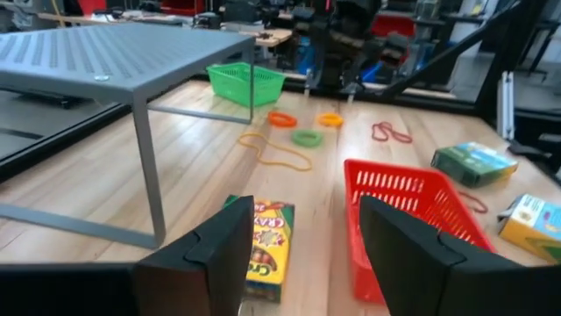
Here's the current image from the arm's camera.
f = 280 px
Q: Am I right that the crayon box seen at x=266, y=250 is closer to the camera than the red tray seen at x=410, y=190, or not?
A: Yes.
